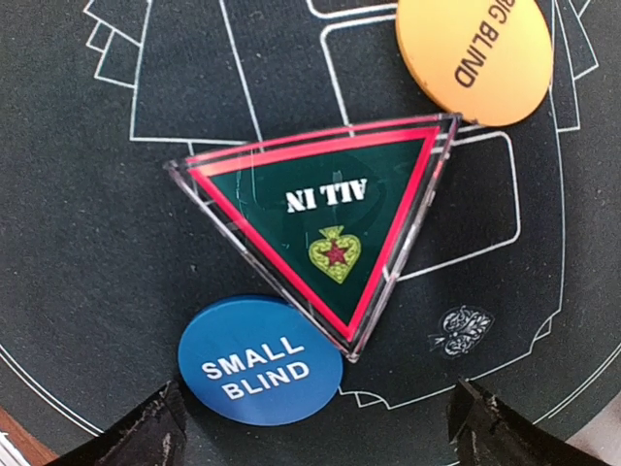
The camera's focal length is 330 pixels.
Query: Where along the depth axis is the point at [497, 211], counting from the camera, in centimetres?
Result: Approx. 8.4cm
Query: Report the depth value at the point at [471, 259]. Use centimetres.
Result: Approx. 8.8cm
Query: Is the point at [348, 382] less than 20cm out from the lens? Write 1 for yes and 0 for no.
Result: 1
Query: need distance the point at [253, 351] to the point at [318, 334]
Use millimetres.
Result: Approx. 19mm
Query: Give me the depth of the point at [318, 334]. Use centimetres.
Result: Approx. 8.6cm
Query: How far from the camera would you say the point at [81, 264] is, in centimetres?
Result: Approx. 8.1cm
